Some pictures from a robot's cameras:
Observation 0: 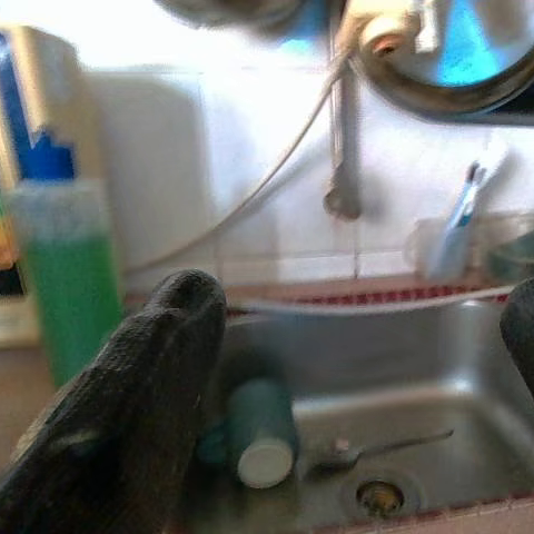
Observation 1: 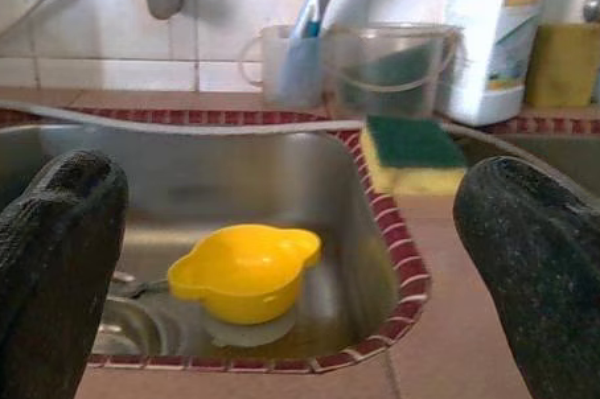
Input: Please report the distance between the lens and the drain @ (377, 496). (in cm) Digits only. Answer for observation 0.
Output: 47.2
